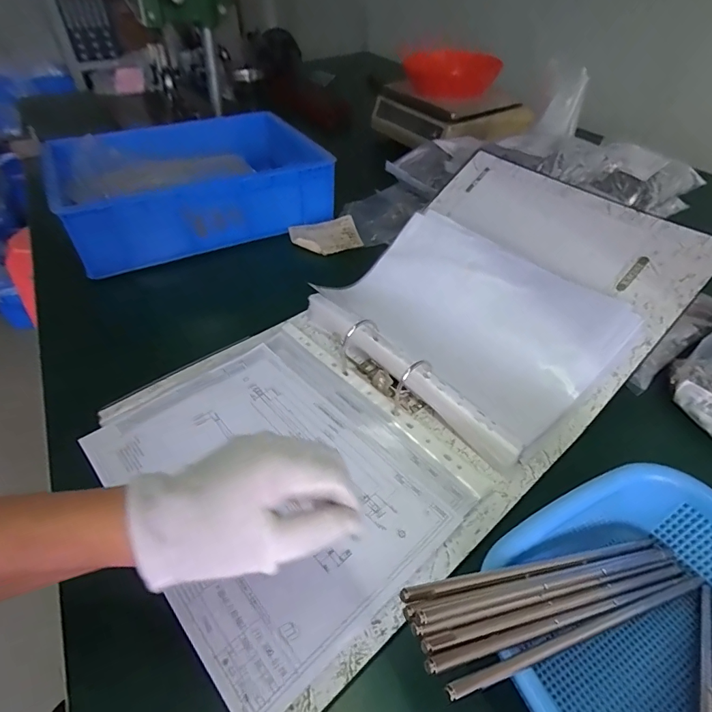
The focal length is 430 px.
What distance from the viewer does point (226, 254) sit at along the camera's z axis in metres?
0.657

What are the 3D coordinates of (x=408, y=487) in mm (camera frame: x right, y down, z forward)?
(47, 119, 391)

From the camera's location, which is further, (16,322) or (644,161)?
(16,322)

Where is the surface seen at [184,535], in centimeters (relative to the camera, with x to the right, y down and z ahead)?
(-8.4, 8.8, 21.3)

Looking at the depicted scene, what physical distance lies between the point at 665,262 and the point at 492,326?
20.3 centimetres

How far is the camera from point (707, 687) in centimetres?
26.0

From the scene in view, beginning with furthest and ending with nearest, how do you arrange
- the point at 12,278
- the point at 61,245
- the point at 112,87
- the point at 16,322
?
the point at 16,322 > the point at 12,278 > the point at 112,87 > the point at 61,245

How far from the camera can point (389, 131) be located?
0.997 metres

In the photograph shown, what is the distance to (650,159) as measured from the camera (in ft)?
2.223

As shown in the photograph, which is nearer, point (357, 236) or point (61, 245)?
point (61, 245)

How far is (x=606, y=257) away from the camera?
1.694ft

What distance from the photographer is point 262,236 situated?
70.1cm

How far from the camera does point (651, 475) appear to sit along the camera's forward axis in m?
0.329

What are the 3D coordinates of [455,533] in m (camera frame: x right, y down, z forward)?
(0.084, 0.149, 0.364)

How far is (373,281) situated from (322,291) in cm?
7.3

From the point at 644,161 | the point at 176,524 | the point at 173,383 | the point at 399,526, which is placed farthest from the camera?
the point at 644,161

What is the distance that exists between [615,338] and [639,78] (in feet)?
4.986

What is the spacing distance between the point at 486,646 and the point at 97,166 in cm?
79.2

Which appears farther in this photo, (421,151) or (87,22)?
(87,22)

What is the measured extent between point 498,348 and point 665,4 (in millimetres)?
1528

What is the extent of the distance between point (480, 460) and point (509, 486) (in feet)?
0.114

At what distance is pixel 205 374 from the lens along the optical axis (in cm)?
47.8

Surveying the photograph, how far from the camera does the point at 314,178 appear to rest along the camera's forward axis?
67.5cm
